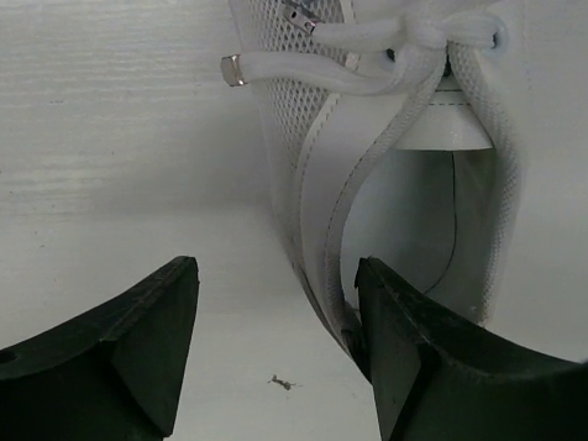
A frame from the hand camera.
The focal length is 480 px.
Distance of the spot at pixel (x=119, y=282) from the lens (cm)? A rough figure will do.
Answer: It's 21 centimeters away.
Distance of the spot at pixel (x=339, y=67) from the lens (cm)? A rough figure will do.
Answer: It's 11 centimeters away.
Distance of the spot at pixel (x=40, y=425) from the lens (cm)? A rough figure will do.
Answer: It's 6 centimeters away.
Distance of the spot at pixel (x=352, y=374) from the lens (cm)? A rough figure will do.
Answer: It's 24 centimeters away.
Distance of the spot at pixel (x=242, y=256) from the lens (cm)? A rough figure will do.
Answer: It's 21 centimeters away.
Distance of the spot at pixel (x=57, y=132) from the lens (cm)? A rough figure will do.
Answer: It's 18 centimeters away.
